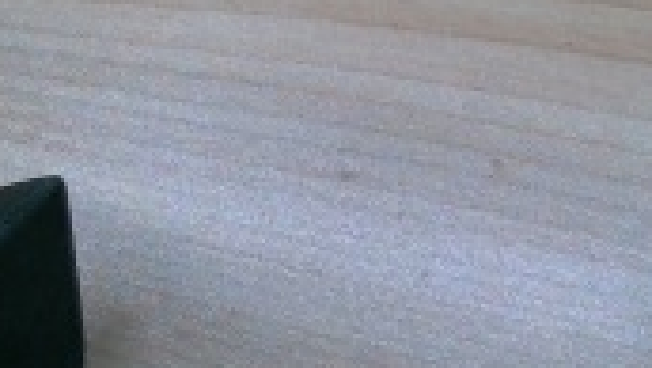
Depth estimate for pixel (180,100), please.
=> Roughly 11.8 cm
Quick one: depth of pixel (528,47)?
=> Roughly 12.0 cm
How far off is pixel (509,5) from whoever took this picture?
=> Roughly 12.4 cm
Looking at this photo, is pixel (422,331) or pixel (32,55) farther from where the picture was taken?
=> Pixel (32,55)
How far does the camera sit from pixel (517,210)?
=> Roughly 10.8 cm
